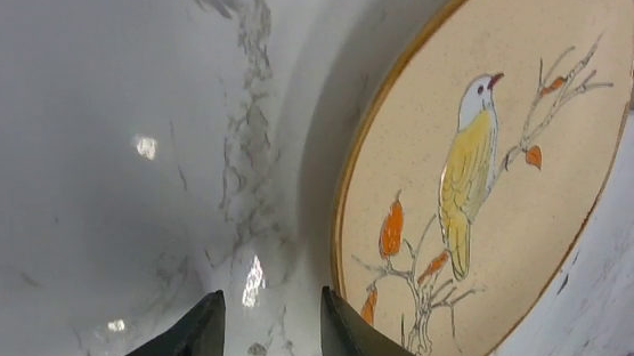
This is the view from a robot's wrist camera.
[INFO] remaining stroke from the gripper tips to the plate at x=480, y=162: 0.07m
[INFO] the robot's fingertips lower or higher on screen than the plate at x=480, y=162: lower
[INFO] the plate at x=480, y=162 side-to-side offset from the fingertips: right by 0.09m
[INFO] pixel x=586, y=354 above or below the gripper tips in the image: below
